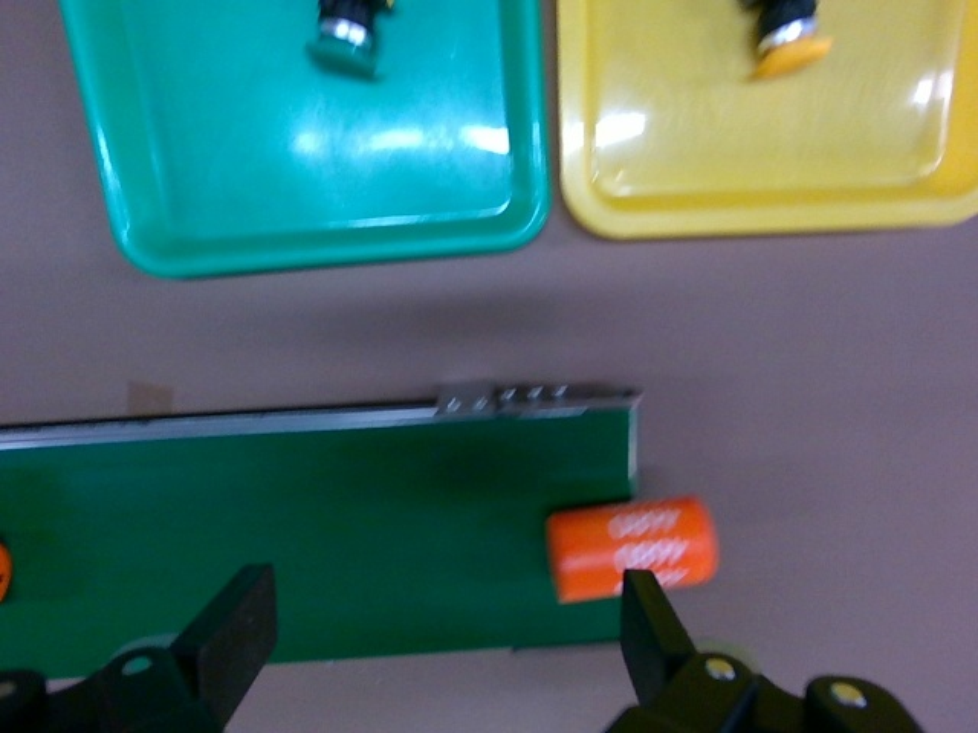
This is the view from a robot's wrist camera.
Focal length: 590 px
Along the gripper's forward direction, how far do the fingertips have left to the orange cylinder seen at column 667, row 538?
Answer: 6.0 in.
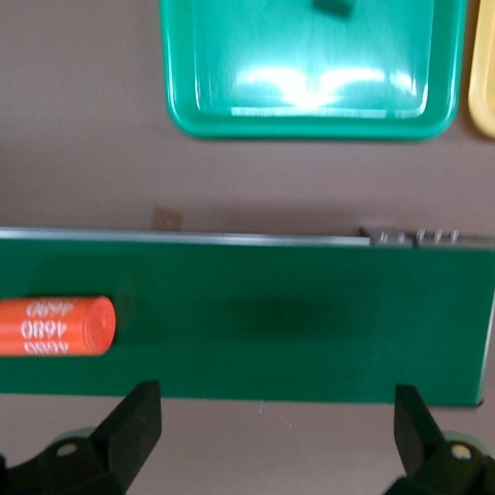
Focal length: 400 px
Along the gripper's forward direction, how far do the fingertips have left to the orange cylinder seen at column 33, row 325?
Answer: 5.6 in.
